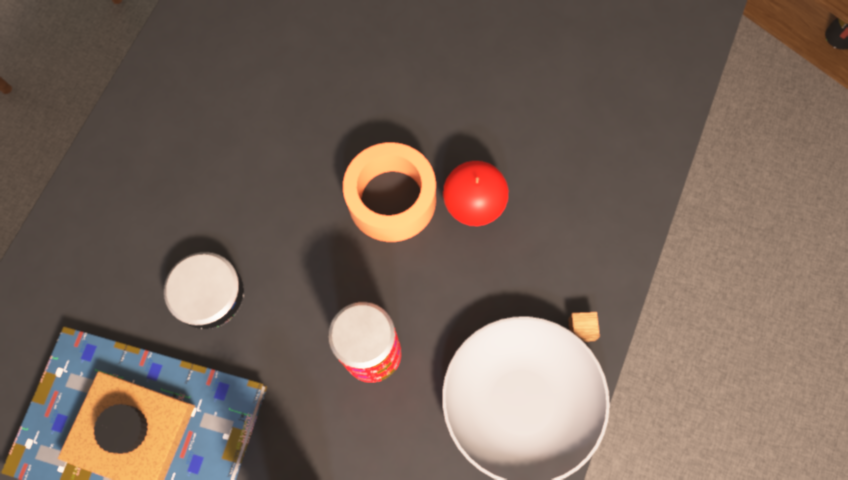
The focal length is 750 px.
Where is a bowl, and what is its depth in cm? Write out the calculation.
Pixel: (526, 400)
Edges: (443, 398), (608, 398)
Size in the image = 608 − 443 = 165 px
Physical size ≈ 17.6 cm
Distance = focal length × physical size / size in the image = 750 × 17.6 / 165 = 80.0 cm
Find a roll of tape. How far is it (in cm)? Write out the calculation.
Pixel: (379, 165)
Edges: (385, 143), (394, 240)
Size in the image = √((394 − 385)² + (240 − 143)²) = 97 px
Physical size ≈ 11.5 cm
Distance = focal length × physical size / size in the image = 750 × 11.5 / 97 = 88.9 cm
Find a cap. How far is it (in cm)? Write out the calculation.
Pixel: (120, 429)
Edges: (93, 429), (147, 429)
Size in the image = 147 − 93 = 54 px
Physical size ≈ 5.5 cm
Distance = focal length × physical size / size in the image = 750 × 5.5 / 54 = 76.4 cm
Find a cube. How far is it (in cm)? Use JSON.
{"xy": [584, 326], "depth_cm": 83.4}
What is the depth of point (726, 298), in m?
1.77
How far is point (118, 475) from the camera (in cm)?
78.3
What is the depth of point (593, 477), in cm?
165.8
